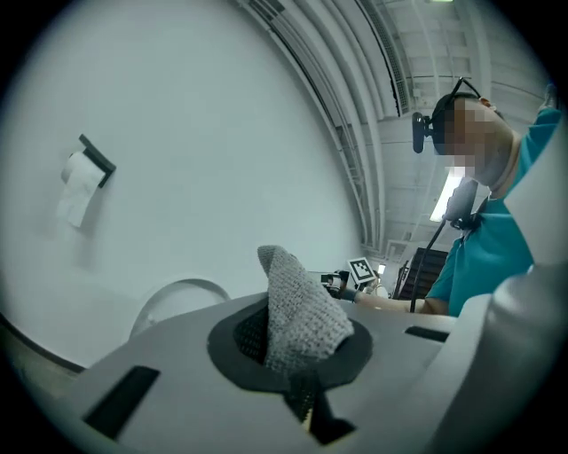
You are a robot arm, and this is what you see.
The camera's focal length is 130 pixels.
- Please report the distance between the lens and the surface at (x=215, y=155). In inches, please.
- 21.8 in.
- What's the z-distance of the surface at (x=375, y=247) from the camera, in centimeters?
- 296.2 cm.
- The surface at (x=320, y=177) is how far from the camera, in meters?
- 1.262 m.
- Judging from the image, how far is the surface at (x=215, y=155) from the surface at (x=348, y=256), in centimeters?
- 247.5 cm.
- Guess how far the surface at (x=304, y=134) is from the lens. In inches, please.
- 39.7 in.
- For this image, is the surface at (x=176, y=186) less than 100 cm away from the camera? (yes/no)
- Yes.
